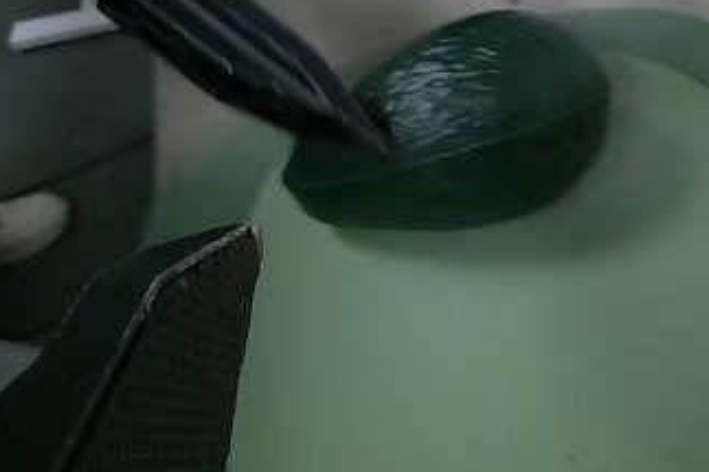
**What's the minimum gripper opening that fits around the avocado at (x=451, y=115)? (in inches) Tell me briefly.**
The physical width of the avocado at (x=451, y=115) comes out to 2.0 inches.

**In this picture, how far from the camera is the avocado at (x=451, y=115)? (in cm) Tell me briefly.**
The avocado at (x=451, y=115) sits 21.4 centimetres from the camera.

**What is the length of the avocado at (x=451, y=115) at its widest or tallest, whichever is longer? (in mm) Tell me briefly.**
In real life, the avocado at (x=451, y=115) is about 86 millimetres long.

